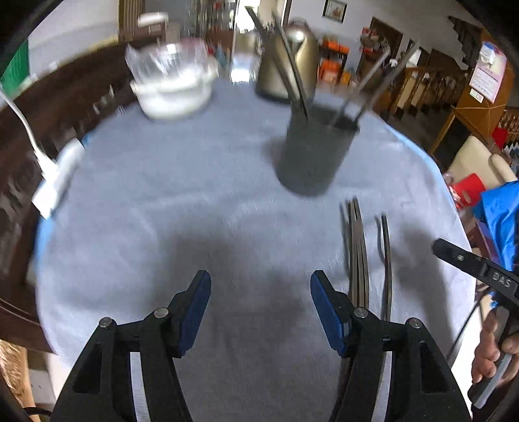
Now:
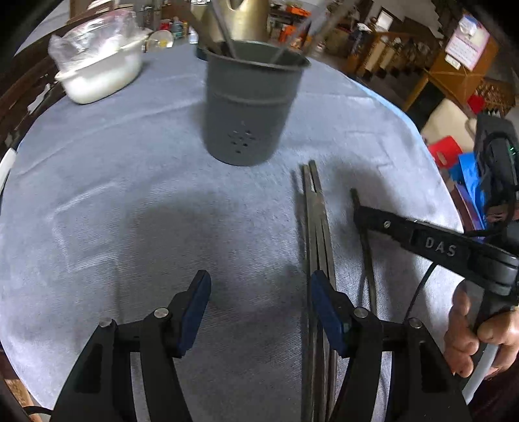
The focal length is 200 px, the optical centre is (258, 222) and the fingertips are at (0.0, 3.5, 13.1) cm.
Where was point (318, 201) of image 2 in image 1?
[359, 230]
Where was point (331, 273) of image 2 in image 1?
[366, 288]
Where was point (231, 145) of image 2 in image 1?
[301, 180]
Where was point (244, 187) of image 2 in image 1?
[307, 213]
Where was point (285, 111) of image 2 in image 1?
[341, 160]
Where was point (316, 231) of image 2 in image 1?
[357, 254]
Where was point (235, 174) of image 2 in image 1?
[301, 202]
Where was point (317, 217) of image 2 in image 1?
[358, 242]
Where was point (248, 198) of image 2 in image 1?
[309, 222]
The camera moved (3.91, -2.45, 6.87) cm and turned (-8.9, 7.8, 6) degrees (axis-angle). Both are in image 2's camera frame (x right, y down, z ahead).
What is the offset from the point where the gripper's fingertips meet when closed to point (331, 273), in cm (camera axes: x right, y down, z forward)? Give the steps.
Match in image 1: (366, 288)
Lens distortion: too large to triangulate
Depth by eye ≈ 15.5 cm
Right of the camera ≈ 6.1 cm
Down from the camera ≈ 4.3 cm
Offset = (right, down, depth) − fingertips = (6.1, 4.3, 15.5) − (0.0, 3.5, 13.1) = (6.1, 0.8, 2.4) cm
Would closing now pinch that exact spot? no
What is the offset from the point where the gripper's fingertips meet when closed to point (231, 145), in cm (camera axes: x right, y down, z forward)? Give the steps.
Match in image 1: (301, 180)
Lens distortion: too large to triangulate
Depth by eye ≈ 17.8 cm
Right of the camera ≈ -2.6 cm
Down from the camera ≈ -7.3 cm
Offset = (right, down, depth) − fingertips = (-2.6, -7.3, 17.8) − (0.0, 3.5, 13.1) = (-2.6, -10.8, 4.7) cm
Would closing now pinch that exact spot? no
